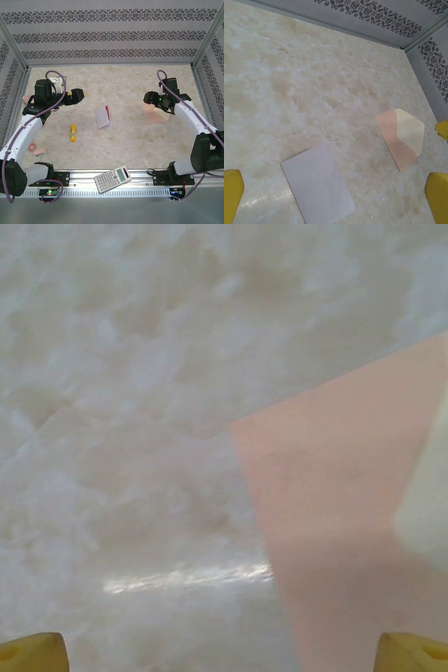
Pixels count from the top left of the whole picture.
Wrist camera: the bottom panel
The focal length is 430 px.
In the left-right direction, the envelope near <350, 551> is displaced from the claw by 6.3 cm right.
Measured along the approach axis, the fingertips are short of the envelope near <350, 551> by 10.3 cm.
